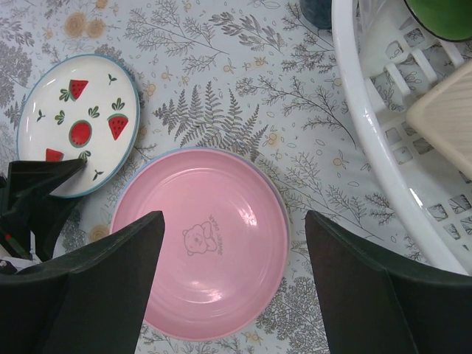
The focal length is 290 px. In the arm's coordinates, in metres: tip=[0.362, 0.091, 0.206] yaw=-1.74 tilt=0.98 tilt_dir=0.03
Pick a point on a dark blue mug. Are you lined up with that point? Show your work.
Dark blue mug: at (315, 10)
Where the gripper would land if it went straight down: (277, 211)
Error right in the image ≈ 0.041 m
Error up in the image ≈ 0.201 m
Image right, in the arm's axes = (cos(yaw), sin(yaw)) = (cos(-1.74), sin(-1.74)) = (-0.168, -0.986)
Image up, in the arm's axes = (-sin(yaw), cos(yaw)) = (0.986, -0.168)
Move = error right * image right + error up * image up = 0.041 * (-0.168, -0.986) + 0.201 * (0.986, -0.168) = (0.191, -0.074) m
Goal = tip + move = (0.362, 0.091) + (0.191, -0.074) = (0.553, 0.017) m
Distance to move = sqrt(0.191^2 + (-0.074)^2) = 0.205 m
Lined up (within 0.02 m)? 0.205 >= 0.02, so no
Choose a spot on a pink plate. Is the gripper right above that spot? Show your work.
Pink plate: at (223, 257)
Where the gripper would land if it went straight down: (277, 211)
Error right in the image ≈ -0.062 m
Error up in the image ≈ -0.052 m
Image right, in the arm's axes = (cos(yaw), sin(yaw)) = (cos(-1.74), sin(-1.74)) = (-0.168, -0.986)
Image up, in the arm's axes = (-sin(yaw), cos(yaw)) = (0.986, -0.168)
Move = error right * image right + error up * image up = -0.062 * (-0.168, -0.986) + (-0.052) * (0.986, -0.168) = (-0.041, 0.070) m
Goal = tip + move = (0.362, 0.091) + (-0.041, 0.070) = (0.321, 0.161) m
Distance to move = sqrt((-0.041)^2 + 0.070^2) = 0.081 m
Lined up (within 0.02 m)? 0.081 >= 0.02, so no
